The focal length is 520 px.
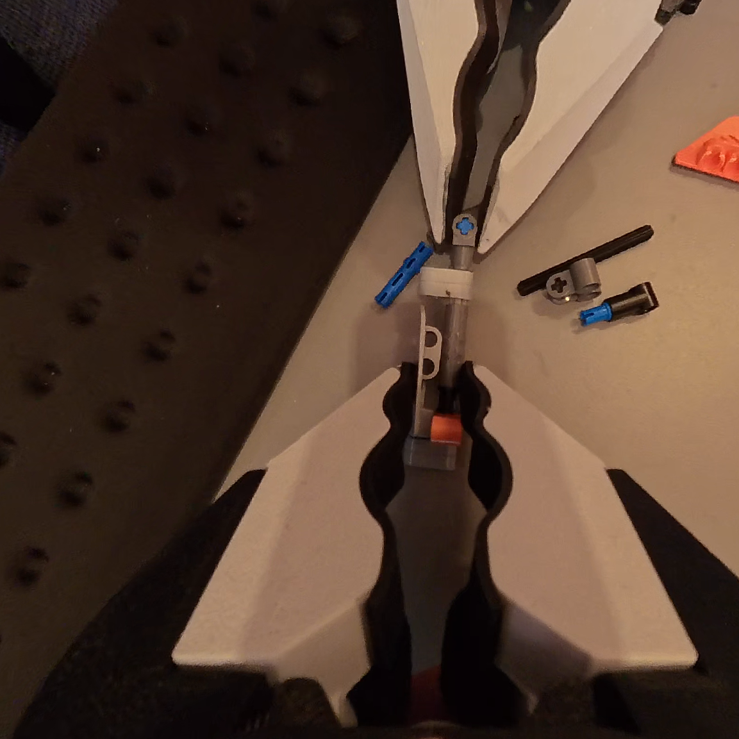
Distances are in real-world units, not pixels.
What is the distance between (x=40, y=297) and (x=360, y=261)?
9.0 centimetres

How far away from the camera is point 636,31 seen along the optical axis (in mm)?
112

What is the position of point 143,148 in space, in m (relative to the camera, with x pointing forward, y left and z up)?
(0.168, 0.063, 0.063)

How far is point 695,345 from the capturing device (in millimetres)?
151

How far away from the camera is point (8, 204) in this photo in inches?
6.64

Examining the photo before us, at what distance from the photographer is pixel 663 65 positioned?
0.579 feet

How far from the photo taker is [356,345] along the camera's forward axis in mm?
166

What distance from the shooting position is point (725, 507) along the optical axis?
137mm

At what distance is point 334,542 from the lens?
0.08 meters

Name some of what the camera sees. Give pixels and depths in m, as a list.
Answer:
- loose blue pin (402, 274): 0.165 m

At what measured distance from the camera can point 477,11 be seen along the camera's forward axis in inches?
4.86

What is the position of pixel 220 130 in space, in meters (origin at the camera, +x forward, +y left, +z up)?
(0.167, 0.041, 0.069)

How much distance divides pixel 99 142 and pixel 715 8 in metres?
0.21

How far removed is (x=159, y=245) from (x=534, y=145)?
4.17 inches
